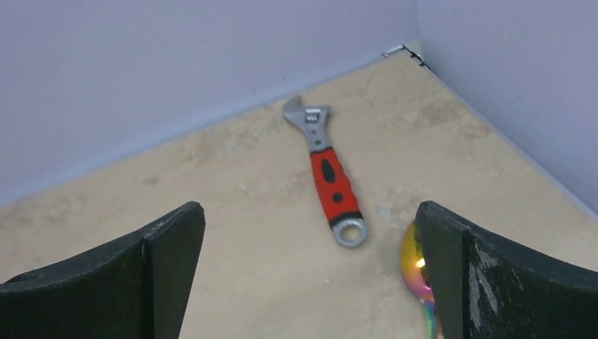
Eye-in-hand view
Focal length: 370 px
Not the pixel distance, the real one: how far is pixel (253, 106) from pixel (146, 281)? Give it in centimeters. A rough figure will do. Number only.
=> 49
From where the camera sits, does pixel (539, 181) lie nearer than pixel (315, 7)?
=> Yes.
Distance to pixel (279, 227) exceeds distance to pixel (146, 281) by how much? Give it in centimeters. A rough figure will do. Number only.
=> 28
